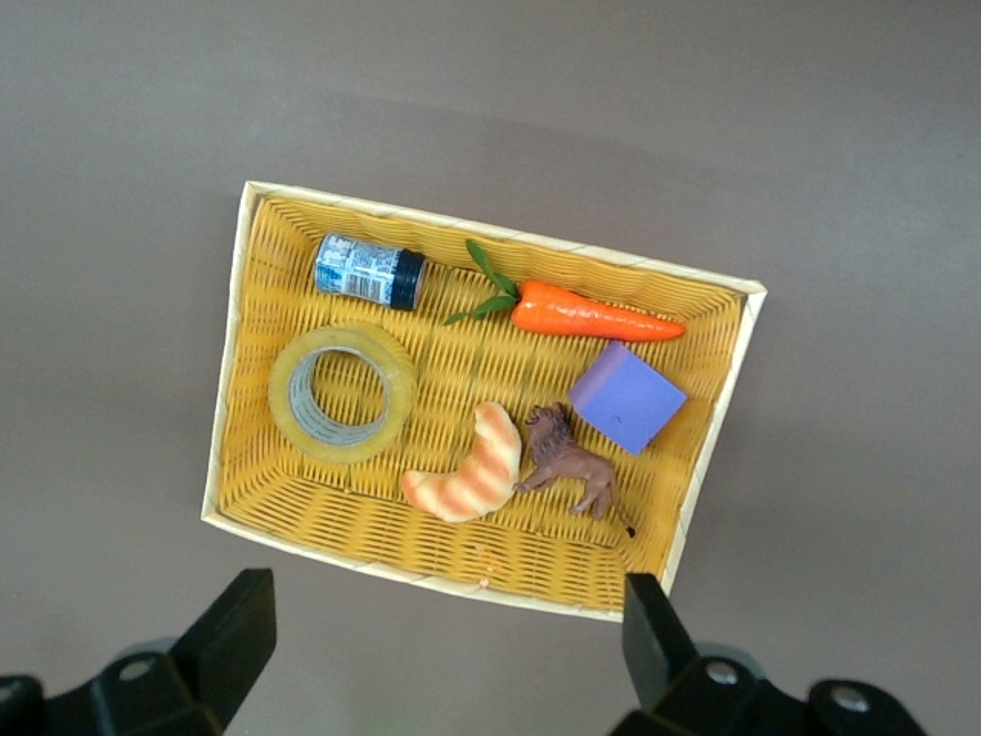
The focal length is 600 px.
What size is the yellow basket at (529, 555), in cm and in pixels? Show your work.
True size ≈ 38.0 cm
Edges: (224, 359), (708, 458)
Size in pixels = √((708 − 224)² + (458 − 359)²) = 494 px
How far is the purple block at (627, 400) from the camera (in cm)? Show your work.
True size ≈ 7.4 cm
Edges: (589, 369), (661, 429)
Size in pixels = √((661 − 589)² + (429 − 369)²) = 94 px
Distance = focal length × true size ÷ size in pixels = 600 × 7.4 ÷ 94 = 47.2 cm
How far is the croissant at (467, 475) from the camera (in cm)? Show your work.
True size ≈ 10.3 cm
Edges: (429, 511), (517, 430)
Size in pixels = √((517 − 429)² + (511 − 430)²) = 120 px
Distance = focal length × true size ÷ size in pixels = 600 × 10.3 ÷ 120 = 51.5 cm
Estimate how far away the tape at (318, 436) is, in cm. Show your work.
True size ≈ 11.3 cm
Edges: (270, 393), (414, 393)
Size in pixels = 414 − 270 = 144 px
Distance = focal length × true size ÷ size in pixels = 600 × 11.3 ÷ 144 = 47.1 cm
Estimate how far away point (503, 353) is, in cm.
51.0
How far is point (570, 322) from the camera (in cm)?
46.9
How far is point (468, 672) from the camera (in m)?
0.576
